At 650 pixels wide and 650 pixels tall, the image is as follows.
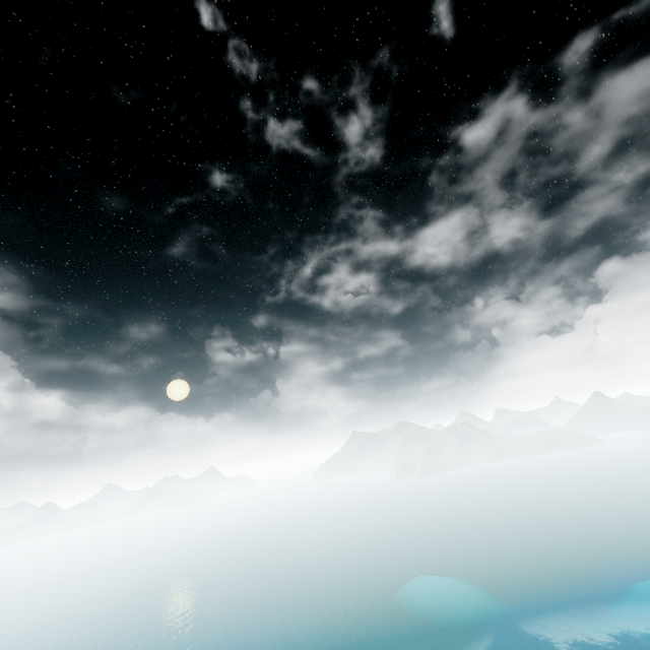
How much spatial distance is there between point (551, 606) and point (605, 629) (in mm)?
17089

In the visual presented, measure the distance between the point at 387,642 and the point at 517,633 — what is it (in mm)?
29014

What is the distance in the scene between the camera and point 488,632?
2574 inches

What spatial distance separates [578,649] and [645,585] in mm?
21700

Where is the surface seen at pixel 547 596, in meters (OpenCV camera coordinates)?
(51.92, 63.27, 75.69)

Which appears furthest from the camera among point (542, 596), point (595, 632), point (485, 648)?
point (542, 596)

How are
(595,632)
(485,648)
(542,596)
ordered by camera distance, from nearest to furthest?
(595,632) < (485,648) < (542,596)

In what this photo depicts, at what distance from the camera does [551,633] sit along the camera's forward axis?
201 ft

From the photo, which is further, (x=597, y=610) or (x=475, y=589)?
(x=475, y=589)

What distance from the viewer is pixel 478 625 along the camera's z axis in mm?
66875

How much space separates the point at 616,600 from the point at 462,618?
3035 centimetres

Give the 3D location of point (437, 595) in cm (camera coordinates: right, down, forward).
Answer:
(2642, 6371, 7650)

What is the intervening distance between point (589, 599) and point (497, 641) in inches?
918

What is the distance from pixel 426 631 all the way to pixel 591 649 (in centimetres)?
2983

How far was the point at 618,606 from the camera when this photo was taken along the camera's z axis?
62.2 meters

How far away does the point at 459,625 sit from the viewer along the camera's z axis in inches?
2662

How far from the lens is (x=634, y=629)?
56.1 m

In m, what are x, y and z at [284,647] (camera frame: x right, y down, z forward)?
(-9.67, 77.70, 78.31)

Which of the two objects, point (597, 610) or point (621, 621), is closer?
point (621, 621)

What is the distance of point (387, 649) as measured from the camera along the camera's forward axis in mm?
72688

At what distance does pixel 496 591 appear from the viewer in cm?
7900

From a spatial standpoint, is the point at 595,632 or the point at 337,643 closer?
the point at 595,632

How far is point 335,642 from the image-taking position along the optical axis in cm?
7731
